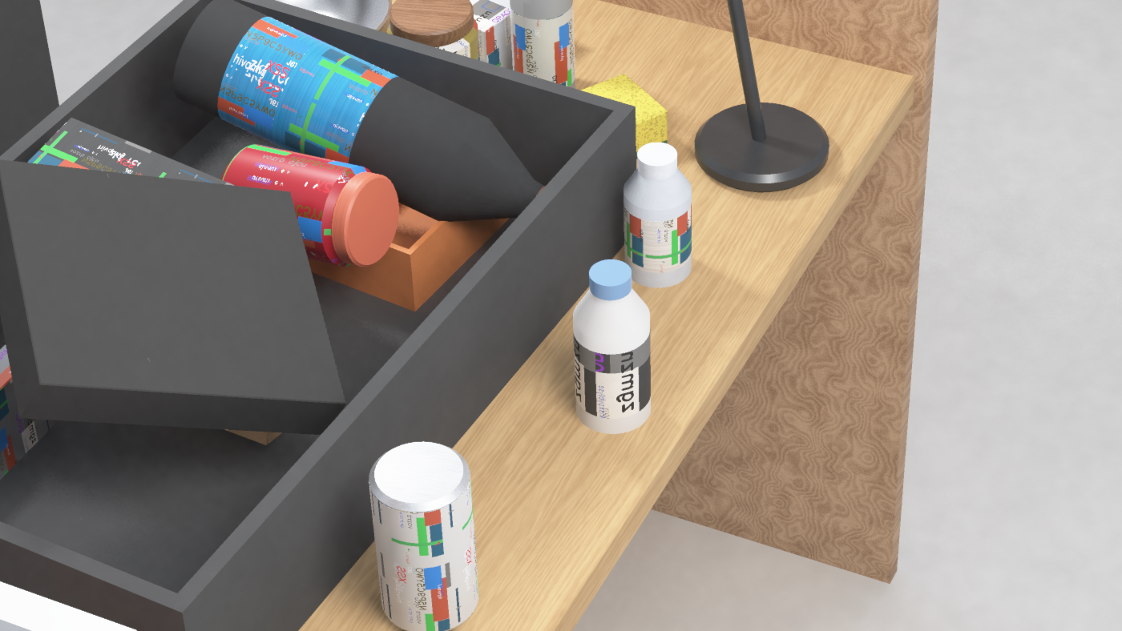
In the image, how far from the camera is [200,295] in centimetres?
181.6

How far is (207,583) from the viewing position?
164.8 cm

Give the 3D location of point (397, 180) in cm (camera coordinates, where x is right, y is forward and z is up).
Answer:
(-12.4, 200.0, 10.2)

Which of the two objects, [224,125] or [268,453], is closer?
[268,453]

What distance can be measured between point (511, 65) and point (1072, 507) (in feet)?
2.742

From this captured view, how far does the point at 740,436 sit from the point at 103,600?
3.465 feet

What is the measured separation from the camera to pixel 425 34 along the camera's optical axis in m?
2.111

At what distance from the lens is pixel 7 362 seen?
188.5cm

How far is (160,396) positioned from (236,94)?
35.0cm

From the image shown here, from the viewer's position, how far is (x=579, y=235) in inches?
78.83

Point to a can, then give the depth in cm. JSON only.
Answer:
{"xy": [424, 536], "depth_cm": 170.8}

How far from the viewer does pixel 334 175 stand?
6.338ft

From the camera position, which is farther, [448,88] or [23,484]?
[448,88]

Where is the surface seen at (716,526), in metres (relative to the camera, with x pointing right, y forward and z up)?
(0.159, 2.707, -0.216)

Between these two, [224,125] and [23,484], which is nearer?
[23,484]

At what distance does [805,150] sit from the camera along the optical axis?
7.039 ft

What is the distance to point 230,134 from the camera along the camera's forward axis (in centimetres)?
221.3

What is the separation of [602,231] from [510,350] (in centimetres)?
14.4
